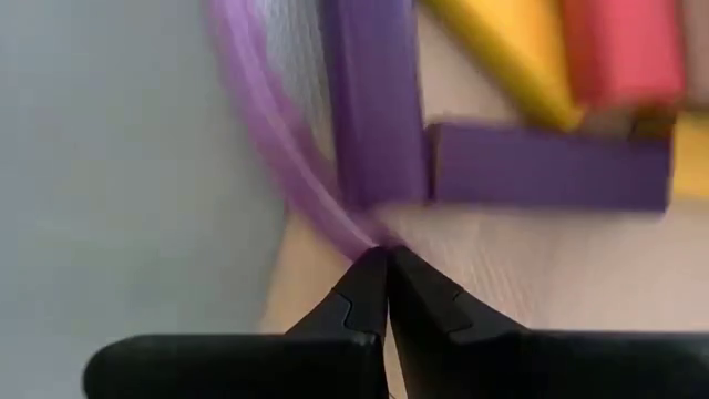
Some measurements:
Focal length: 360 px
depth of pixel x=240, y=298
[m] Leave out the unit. 0.102
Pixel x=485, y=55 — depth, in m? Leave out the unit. 0.113
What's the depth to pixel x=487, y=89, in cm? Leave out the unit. 11.6
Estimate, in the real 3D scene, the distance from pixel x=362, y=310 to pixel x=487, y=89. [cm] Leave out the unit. 8.6
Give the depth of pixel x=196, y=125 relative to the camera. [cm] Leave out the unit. 10.2
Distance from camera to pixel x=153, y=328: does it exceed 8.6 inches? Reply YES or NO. NO.
